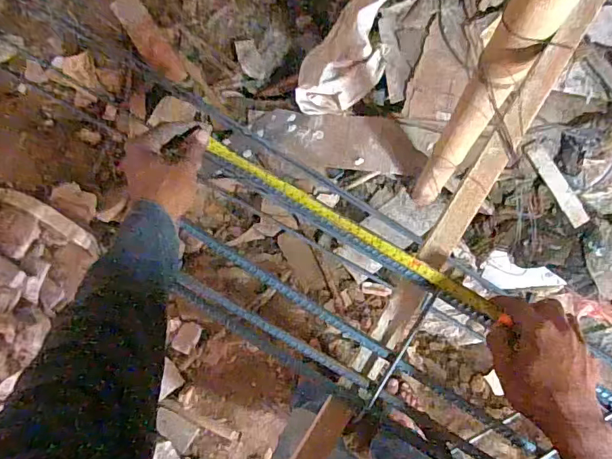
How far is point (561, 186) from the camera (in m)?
1.307
